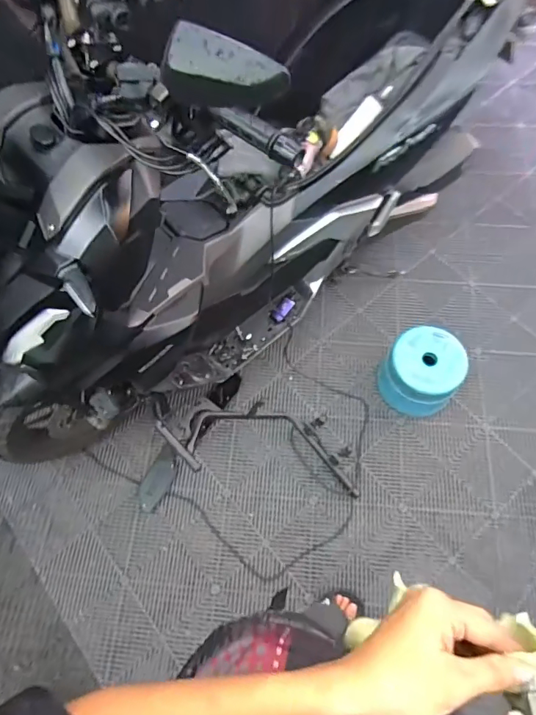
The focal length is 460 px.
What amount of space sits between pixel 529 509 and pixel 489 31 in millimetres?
1345

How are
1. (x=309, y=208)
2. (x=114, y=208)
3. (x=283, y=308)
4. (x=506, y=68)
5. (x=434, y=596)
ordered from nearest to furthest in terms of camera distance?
1. (x=434, y=596)
2. (x=114, y=208)
3. (x=309, y=208)
4. (x=283, y=308)
5. (x=506, y=68)

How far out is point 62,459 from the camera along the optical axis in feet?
5.126

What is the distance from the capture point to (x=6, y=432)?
121.0 centimetres

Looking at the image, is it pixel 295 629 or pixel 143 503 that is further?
pixel 143 503

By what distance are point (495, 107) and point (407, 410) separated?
1.708 metres

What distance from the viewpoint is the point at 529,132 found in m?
2.271

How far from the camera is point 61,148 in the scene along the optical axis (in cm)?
74.4

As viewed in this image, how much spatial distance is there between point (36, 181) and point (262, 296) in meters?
0.723

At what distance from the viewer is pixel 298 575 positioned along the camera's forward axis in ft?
4.593

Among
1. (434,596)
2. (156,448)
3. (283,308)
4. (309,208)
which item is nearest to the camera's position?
(434,596)

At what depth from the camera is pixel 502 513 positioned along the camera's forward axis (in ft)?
4.796

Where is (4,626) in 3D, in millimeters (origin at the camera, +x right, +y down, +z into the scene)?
(-808, 824, 1420)

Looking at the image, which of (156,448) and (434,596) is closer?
(434,596)

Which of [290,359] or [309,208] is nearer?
[309,208]

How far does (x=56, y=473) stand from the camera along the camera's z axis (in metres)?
1.559

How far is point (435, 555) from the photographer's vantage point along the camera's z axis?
4.603 ft

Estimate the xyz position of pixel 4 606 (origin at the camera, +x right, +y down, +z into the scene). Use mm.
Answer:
(-813, 768, 1428)

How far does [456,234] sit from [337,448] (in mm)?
1057

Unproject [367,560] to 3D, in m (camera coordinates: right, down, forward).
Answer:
(0.302, 0.616, 1.406)

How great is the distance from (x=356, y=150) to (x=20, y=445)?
1.177 metres

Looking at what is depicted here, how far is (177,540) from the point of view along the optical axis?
146.9 cm

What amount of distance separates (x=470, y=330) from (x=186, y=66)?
1.524 metres
